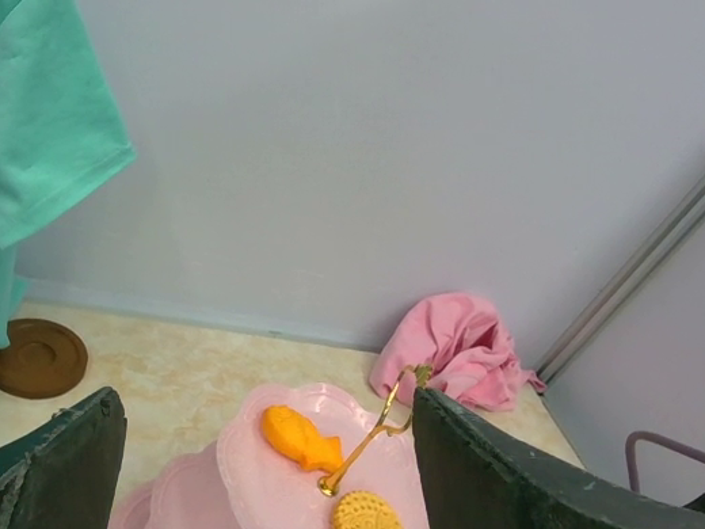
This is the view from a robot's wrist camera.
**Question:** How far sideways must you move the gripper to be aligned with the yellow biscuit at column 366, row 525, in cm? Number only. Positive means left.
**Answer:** -6

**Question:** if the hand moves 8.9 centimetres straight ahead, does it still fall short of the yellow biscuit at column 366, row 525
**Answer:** No.

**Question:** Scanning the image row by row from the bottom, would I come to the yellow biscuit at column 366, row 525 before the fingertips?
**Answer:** Yes.

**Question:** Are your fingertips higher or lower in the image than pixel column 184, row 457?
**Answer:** Higher.

